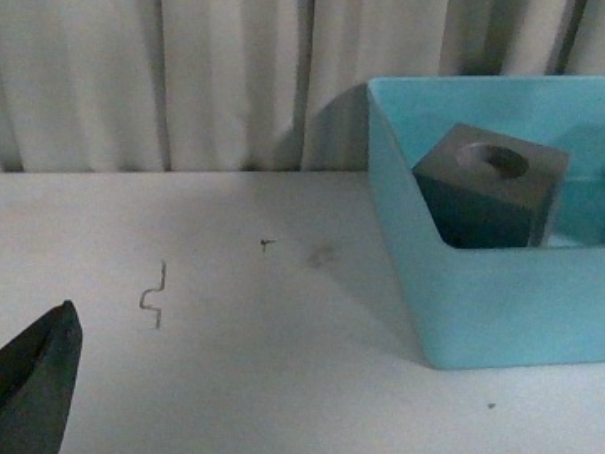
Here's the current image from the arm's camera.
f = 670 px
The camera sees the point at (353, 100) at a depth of 576 mm.
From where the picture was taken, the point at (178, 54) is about 540 mm away.
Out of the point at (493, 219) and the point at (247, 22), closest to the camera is the point at (493, 219).
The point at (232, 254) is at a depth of 530 mm.
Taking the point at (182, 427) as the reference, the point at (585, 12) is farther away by 160 mm.
